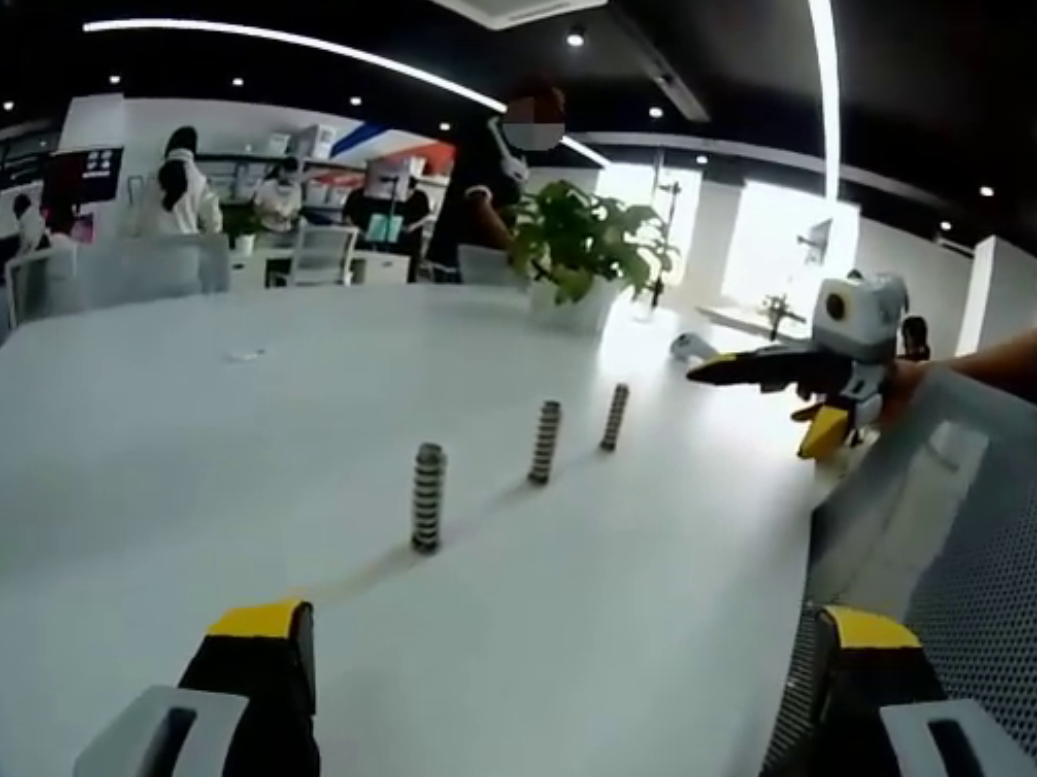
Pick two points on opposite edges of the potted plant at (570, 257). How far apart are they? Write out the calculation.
Real size: about 30.5 cm
Endpoints: (514, 240), (648, 281)
Apparent size = sqrt((648 - 514)^2 + (281 - 240)^2) = 140 px
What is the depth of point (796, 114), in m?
3.22
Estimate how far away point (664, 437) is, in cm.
43.7
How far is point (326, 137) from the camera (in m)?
3.54
